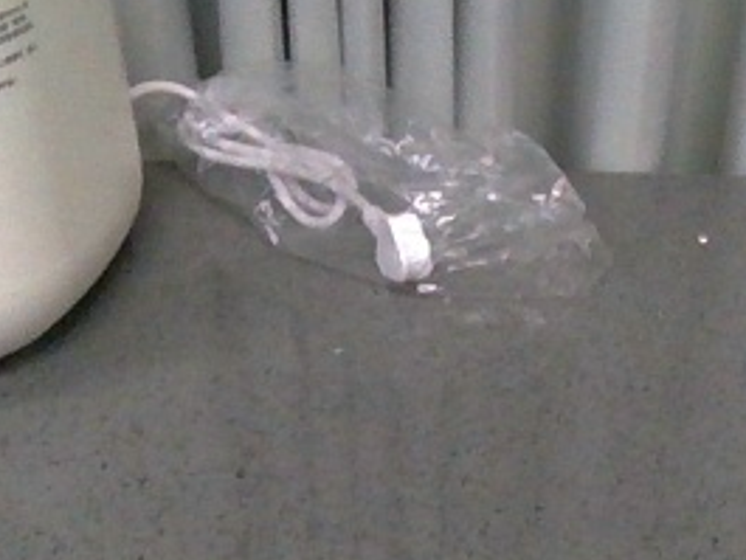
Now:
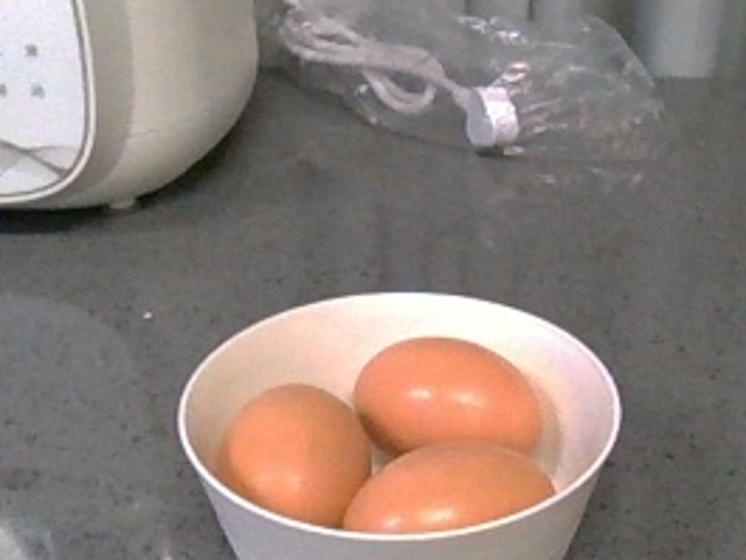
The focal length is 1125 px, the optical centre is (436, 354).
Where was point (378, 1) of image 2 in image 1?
[285, 102]
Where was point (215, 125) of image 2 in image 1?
[83, 274]
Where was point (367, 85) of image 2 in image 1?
[271, 196]
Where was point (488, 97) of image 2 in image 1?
[398, 229]
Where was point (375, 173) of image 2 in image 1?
[270, 316]
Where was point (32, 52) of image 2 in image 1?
out of view
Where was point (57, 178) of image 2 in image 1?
out of view
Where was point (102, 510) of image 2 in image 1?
out of view
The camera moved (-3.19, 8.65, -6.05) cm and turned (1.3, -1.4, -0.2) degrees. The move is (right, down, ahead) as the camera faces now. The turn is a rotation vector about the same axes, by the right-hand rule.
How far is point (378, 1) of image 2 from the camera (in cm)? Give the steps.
Same point in image 1: (285, 102)
Lens distortion: small
With the camera's turn undone = (285, 102) rotated by (-1.3, 1.4, 0.2) degrees = (314, 129)
Parallax in y = 129 - 1 = 128 px
Pixels from centre = 129 - 354 = -225 px
Depth = (focal length * move down - pixels from centre * move ahead) / parallax = (1125 * 8.65 - (-225) * (-6.05)) / 128 = (9731.25 - 1361.25) / 128 = 8370 / 128 = 65.4 cm
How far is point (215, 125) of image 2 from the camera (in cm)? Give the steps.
Same point in image 1: (83, 274)
Lens distortion: small
With the camera's turn undone = (83, 274) rotated by (-1.3, 1.4, 0.2) degrees = (114, 299)
Parallax in y = 299 - 125 = 174 px
Pixels from centre = 299 - 354 = -55 px
Depth = (focal length * move down - pixels from centre * move ahead) / parallax = (1125 * 8.65 - (-55) * (-6.05)) / 174 = (9731.25 - 332.75) / 174 = 9398.5 / 174 = 54.0 cm
